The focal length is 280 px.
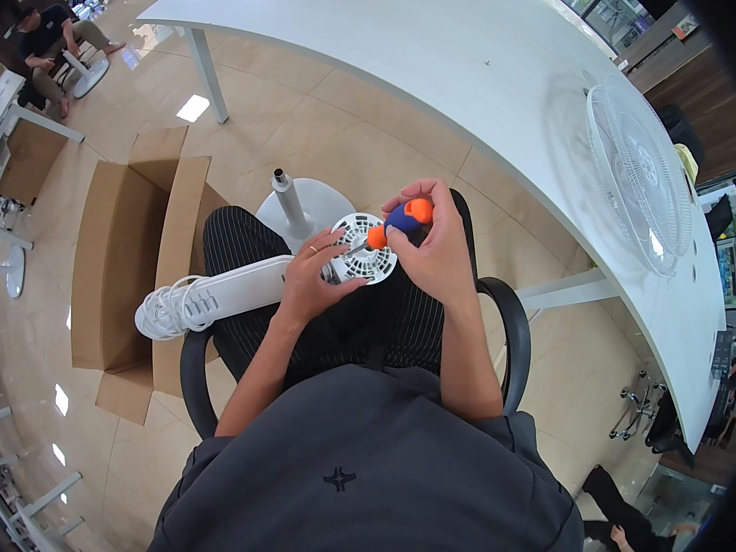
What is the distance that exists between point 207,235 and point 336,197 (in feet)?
2.129

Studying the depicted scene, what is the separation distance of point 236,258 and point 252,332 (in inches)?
5.60

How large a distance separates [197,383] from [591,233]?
2.439 feet

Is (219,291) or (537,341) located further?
(537,341)

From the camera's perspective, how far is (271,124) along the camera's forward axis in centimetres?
114.8

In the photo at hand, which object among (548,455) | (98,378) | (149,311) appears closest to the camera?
(149,311)

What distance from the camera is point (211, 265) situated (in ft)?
1.561

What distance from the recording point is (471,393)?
0.315 m

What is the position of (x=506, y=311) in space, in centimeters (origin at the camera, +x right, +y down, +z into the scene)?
(25.4, 6.4, 47.1)

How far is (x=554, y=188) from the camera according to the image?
391 mm

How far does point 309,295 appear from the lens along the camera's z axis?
0.373 metres

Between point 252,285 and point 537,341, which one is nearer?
point 252,285

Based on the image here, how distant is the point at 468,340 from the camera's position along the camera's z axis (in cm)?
29.0

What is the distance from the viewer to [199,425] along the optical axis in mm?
384

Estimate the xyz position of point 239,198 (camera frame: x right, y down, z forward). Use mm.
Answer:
(-506, -310, 1010)

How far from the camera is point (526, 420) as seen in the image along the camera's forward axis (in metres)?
0.313

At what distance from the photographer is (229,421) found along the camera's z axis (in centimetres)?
32.9

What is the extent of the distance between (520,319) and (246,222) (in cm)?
55.9

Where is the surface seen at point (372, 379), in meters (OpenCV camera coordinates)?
(0.007, 0.145, 0.378)

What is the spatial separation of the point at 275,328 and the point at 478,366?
0.274 meters

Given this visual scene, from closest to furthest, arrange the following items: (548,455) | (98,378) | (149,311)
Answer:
(149,311), (98,378), (548,455)

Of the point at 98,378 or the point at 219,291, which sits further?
the point at 98,378

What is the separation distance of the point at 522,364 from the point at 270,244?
1.763ft
